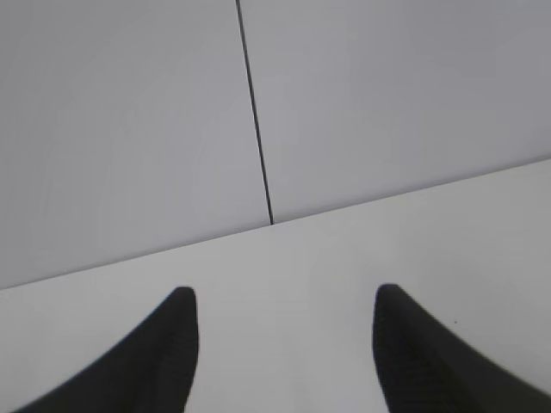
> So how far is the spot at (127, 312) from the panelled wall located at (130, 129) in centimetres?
About 17.1 cm
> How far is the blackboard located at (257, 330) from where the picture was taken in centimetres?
Not in this picture
